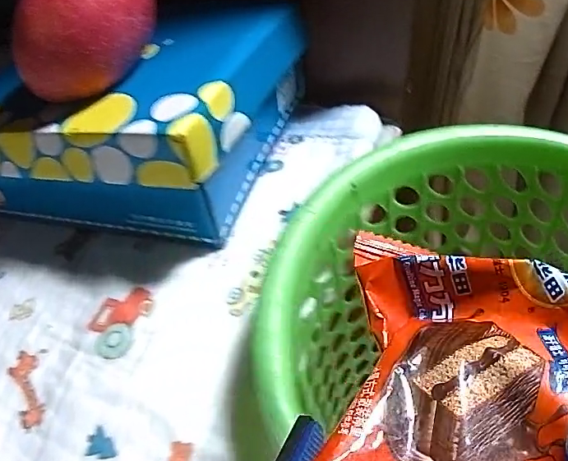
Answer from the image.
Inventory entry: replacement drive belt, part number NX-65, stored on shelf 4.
1. Could you check which is nearer to the camera, the orange cake wrapper near (473, 409) or the patterned cloth near (46, 278)? Tell me briefly.
The orange cake wrapper is closer.
2. For the blue tissue box near (136, 131) and the spot at pixel (225, 194), whose distance to the camera is larger? Tell me briefly.
The spot at pixel (225, 194) is further away.
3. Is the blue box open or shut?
It is shut.
4. Estimate the distance between the camera and the spot at pixel (6, 198). [centimetres] Tell me briefly.
I'd say 32.6 cm.
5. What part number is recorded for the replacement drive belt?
The recorded part number is NX-65.
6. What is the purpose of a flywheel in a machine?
A flywheel stores rotational energy and helps to keep the speed of the machine steady.
7. Give me the depth of the red apple near (82, 16). [centimetres] Tell me briefly.
Close to 22.8 cm.
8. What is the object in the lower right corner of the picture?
It is a packaged snack in an orange wrapper.
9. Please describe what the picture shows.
The picture shows a red fruit resting on a blue box with yellow and white ovals, beside a green perforated basket holding an orange snack packet, on a white patterned cloth.
